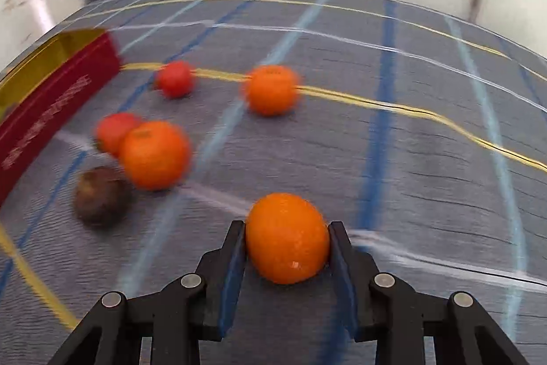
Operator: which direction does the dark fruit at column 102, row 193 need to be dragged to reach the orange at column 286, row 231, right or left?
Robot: right
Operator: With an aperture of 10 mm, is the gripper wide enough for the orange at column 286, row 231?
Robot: nope
